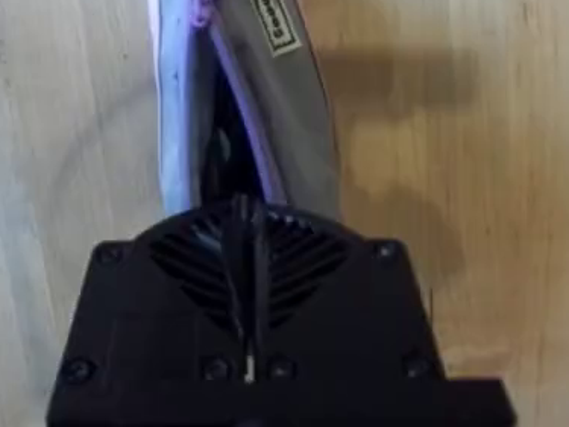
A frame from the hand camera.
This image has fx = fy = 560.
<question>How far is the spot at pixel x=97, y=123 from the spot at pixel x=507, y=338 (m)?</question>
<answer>0.275</answer>
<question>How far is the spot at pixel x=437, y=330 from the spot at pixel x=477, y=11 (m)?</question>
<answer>0.186</answer>
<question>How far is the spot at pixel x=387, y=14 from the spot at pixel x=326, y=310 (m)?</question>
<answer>0.218</answer>
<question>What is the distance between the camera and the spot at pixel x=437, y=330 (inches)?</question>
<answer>13.7</answer>
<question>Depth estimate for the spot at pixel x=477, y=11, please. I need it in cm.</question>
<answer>30.2</answer>
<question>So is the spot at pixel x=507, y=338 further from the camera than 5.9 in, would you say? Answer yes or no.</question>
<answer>Yes.</answer>
